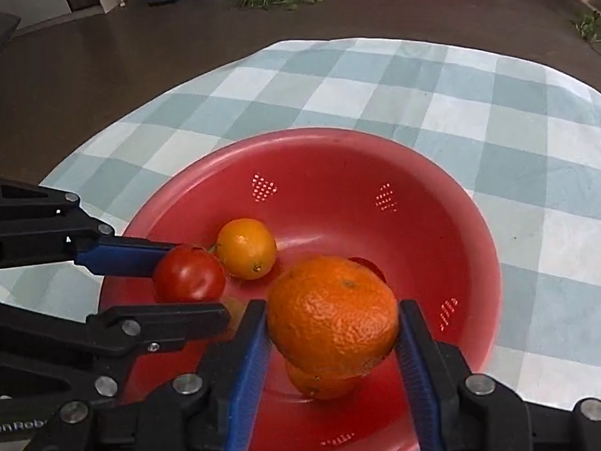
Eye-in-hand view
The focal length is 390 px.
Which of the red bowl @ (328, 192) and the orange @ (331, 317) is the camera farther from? red bowl
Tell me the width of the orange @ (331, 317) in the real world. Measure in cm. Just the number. 3.6
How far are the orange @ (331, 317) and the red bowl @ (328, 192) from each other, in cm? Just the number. 14.8
